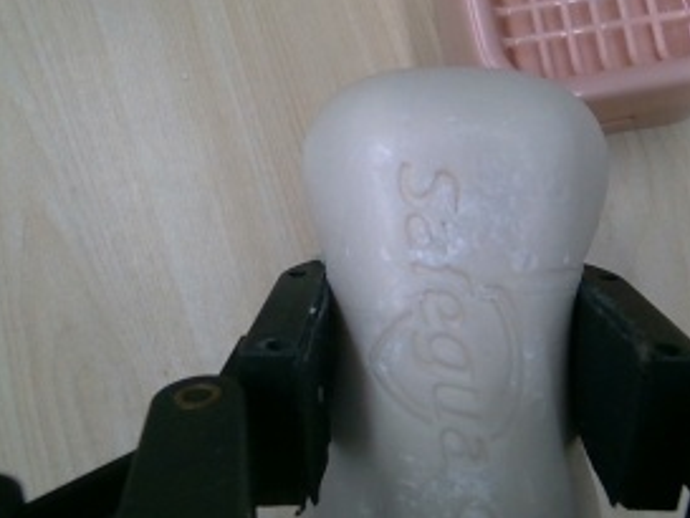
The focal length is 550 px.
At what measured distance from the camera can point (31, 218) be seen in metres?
0.18

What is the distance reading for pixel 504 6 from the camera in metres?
0.15

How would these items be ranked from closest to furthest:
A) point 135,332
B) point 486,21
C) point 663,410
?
1. point 663,410
2. point 486,21
3. point 135,332

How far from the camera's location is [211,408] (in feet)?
0.21

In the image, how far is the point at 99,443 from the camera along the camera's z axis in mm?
172

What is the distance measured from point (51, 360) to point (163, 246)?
4.8 cm

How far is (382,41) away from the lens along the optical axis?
0.585ft

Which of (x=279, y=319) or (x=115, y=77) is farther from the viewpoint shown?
(x=115, y=77)

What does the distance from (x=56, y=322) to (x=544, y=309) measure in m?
0.16

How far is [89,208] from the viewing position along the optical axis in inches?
7.06

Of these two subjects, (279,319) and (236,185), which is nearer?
(279,319)

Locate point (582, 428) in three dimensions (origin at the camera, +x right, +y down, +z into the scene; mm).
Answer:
(34, 25, 77)

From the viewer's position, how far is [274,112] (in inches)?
7.03

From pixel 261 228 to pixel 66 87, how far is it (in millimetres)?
78

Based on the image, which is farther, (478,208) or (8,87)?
(8,87)

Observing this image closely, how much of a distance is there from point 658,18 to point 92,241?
0.610ft

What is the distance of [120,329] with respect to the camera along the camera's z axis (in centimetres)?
17.5

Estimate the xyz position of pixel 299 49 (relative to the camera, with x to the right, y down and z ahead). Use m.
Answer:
(-0.014, -0.068, 0.180)

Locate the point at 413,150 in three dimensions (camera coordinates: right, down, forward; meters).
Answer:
(0.009, -0.014, 0.071)

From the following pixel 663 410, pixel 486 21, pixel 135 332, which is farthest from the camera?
pixel 135 332

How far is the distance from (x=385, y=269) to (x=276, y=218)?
10.7 cm

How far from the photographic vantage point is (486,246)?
6.9 centimetres

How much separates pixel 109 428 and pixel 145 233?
0.06m
